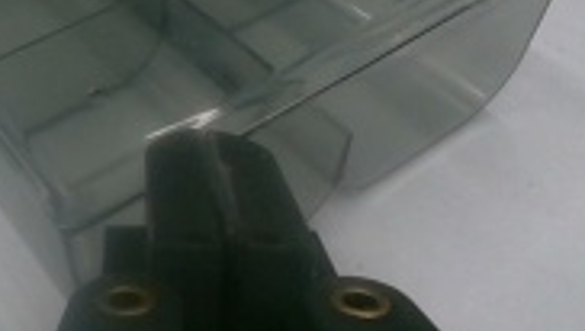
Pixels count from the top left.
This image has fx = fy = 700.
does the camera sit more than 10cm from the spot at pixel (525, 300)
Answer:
Yep
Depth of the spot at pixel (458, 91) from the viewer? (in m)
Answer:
Approximately 0.172m
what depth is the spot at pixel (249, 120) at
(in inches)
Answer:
Approximately 4.6in
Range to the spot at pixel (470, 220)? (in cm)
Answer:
Approximately 16.2cm
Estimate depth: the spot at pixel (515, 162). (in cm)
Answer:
Approximately 17.5cm
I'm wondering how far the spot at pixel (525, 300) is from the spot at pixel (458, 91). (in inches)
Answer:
Approximately 2.0in
